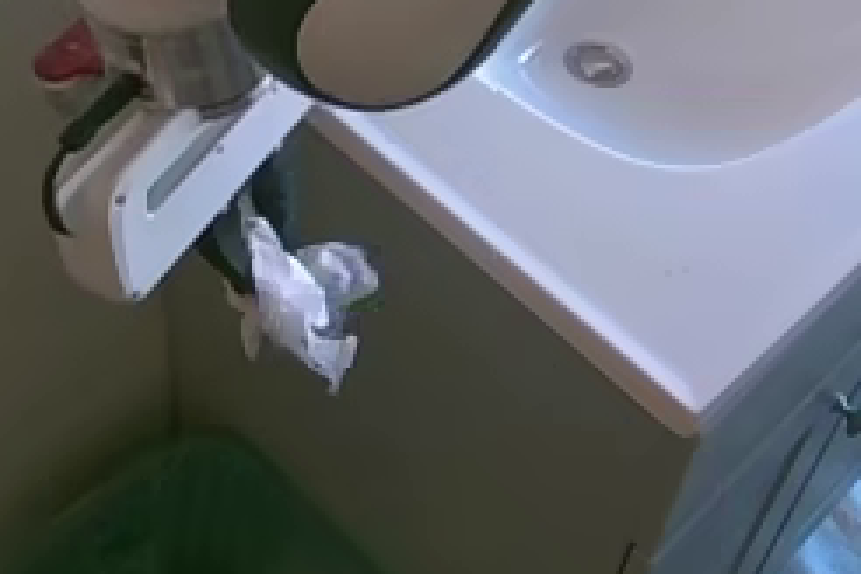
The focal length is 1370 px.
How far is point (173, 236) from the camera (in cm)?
63.3
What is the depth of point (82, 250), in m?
0.604
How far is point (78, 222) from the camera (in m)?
0.592
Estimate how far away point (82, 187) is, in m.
0.584
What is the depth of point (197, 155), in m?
0.632
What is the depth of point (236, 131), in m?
0.651
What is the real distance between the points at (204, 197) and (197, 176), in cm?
1.5
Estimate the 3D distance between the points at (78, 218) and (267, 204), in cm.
13.6
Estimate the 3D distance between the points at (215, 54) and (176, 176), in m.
0.073
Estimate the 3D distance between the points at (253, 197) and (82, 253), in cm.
11.1
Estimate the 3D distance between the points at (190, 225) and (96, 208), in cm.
6.7
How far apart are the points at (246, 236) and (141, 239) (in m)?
0.097
